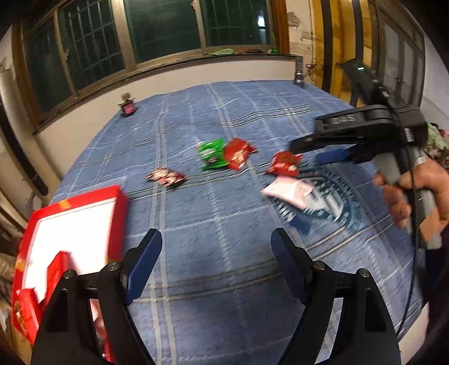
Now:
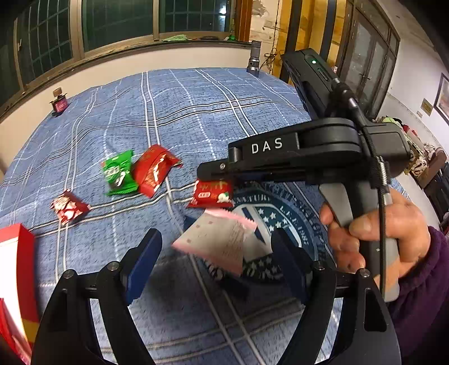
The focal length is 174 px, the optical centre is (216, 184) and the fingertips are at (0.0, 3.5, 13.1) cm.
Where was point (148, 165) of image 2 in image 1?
[235, 150]
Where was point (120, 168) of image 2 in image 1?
[215, 150]
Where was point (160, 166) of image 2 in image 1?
[244, 150]
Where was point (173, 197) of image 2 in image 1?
[254, 171]
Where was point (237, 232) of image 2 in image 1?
[301, 191]
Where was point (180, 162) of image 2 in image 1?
[256, 150]
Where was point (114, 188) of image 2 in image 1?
[209, 164]
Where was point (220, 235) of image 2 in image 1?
[291, 189]
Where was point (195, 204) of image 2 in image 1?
[273, 171]
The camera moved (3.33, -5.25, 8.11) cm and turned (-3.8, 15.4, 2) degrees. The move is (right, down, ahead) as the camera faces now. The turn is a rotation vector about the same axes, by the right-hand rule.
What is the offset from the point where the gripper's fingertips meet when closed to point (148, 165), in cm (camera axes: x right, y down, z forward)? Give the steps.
Same point in image 1: (235, 150)
Lens distortion: too large to triangulate
Estimated depth ≈ 19.1 cm
Right of the camera ≈ -7.9 cm
Down from the camera ≈ -2.2 cm
From the fingertips = (right, down, depth) − fingertips = (-7.9, -2.2, 19.1) − (0.0, 3.5, 13.1) = (-7.9, -5.7, 6.0) cm
Is that point where the fingertips would close? no
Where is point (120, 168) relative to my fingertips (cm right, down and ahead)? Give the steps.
Same point in image 1: (215, 150)
Lens distortion: too large to triangulate
Estimated depth ≈ 17.3 cm
Right of the camera ≈ -10.7 cm
Down from the camera ≈ -1.7 cm
From the fingertips = (right, down, depth) − fingertips = (-10.7, -1.7, 17.3) − (0.0, 3.5, 13.1) = (-10.7, -5.2, 4.2) cm
Is that point where the fingertips would close? no
